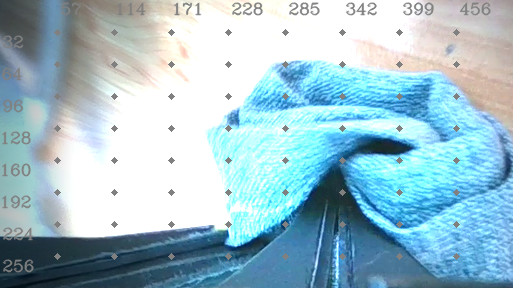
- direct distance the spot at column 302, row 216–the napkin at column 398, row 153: 0.026 meters
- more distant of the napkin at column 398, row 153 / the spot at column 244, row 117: the spot at column 244, row 117
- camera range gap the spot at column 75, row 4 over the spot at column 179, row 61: 0.069 meters
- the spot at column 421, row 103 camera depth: 0.123 meters
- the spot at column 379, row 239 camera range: 0.101 meters
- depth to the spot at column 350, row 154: 0.119 meters
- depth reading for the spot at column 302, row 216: 0.118 meters
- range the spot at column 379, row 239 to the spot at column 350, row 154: 0.024 meters
